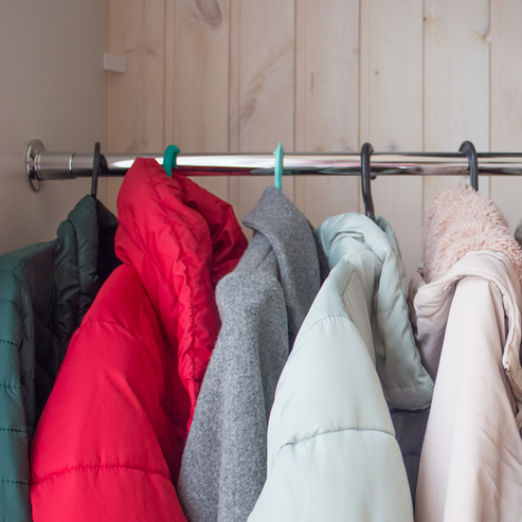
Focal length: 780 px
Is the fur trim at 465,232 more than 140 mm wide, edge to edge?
no
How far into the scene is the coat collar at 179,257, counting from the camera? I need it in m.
Maybe 0.721 m.
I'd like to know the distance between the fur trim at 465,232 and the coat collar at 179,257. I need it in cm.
Somewhere around 26.9 cm.
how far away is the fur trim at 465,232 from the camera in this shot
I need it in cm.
The depth is 74.1 cm.
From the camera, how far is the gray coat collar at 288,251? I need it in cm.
Approximately 74.3 cm.
